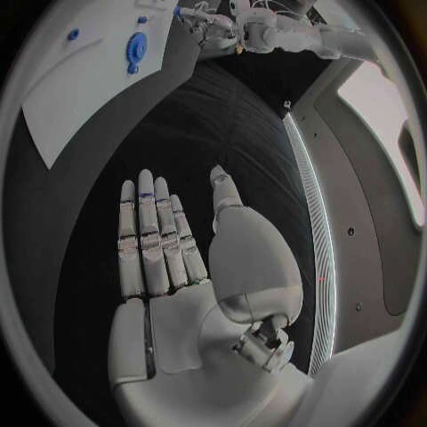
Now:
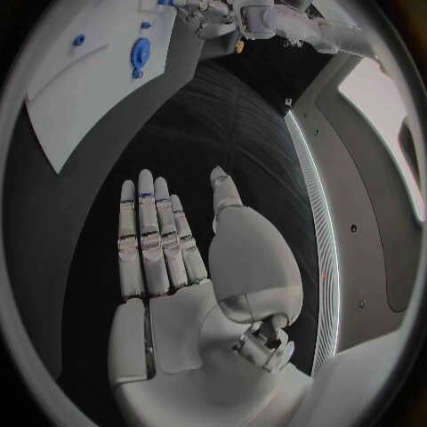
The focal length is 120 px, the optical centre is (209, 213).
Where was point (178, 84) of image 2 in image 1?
[176, 81]
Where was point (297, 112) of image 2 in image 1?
[296, 115]
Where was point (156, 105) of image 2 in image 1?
[153, 102]
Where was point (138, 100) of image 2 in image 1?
[134, 96]
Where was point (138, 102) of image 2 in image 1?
[134, 98]
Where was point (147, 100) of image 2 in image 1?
[143, 96]
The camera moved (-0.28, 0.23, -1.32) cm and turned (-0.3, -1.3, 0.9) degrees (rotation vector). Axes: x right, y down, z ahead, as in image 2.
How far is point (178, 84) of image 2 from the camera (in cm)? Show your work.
Match in image 1: (176, 81)
Lens distortion: too large to triangulate
Depth by eye ~ 43.9 cm
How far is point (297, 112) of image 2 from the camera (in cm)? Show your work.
Match in image 1: (296, 115)
Lens distortion: too large to triangulate
Depth by eye ~ 194.5 cm
